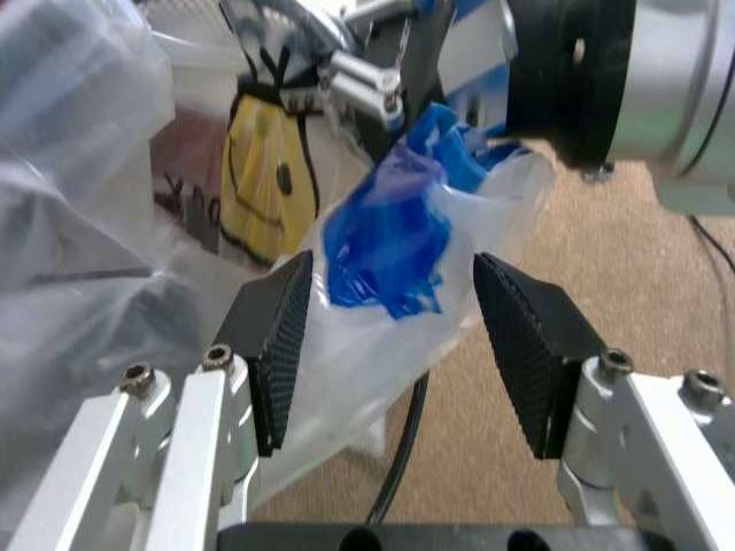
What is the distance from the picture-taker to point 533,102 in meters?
0.152

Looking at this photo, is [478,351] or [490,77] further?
[478,351]

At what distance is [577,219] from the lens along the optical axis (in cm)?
55.4

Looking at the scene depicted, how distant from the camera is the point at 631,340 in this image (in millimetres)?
461

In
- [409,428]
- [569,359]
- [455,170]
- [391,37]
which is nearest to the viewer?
[569,359]

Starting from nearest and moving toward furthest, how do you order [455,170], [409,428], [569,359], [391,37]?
[569,359], [455,170], [391,37], [409,428]

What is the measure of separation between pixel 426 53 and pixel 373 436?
35.2 cm

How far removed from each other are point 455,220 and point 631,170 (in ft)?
2.012

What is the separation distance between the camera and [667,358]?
448mm

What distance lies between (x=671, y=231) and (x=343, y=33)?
0.567 meters

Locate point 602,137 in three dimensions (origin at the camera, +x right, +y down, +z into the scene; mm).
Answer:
(95, -42, 148)

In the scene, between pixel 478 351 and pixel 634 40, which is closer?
pixel 634 40

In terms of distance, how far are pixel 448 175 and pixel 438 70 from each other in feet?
0.164

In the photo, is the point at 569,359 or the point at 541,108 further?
the point at 541,108

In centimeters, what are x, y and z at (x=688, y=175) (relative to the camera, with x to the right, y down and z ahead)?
(13.3, -3.1, 15.1)

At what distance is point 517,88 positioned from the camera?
151mm

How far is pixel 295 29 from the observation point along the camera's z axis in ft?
0.595

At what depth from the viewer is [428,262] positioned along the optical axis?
132mm

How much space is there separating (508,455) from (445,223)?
35.8 centimetres

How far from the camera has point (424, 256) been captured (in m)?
0.131

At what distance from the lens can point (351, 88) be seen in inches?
6.75

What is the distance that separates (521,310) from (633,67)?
9.7 cm

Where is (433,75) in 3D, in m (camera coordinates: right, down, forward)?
(0.030, -0.066, 0.162)
